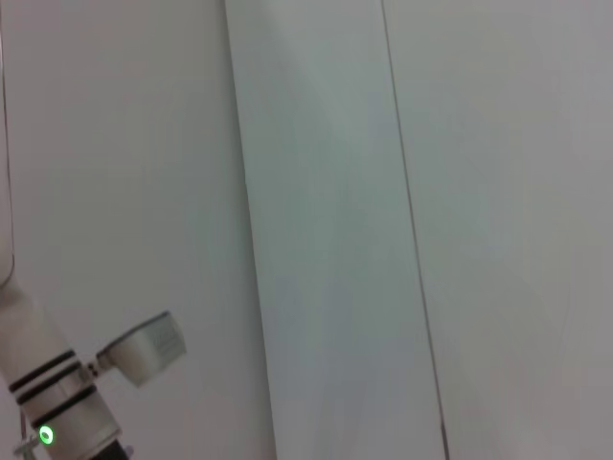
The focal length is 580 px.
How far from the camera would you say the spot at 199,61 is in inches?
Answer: 37.5 in
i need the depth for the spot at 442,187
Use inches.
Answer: 22.0 in
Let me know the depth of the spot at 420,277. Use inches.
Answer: 23.1 in
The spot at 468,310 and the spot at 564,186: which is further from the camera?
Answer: the spot at 468,310
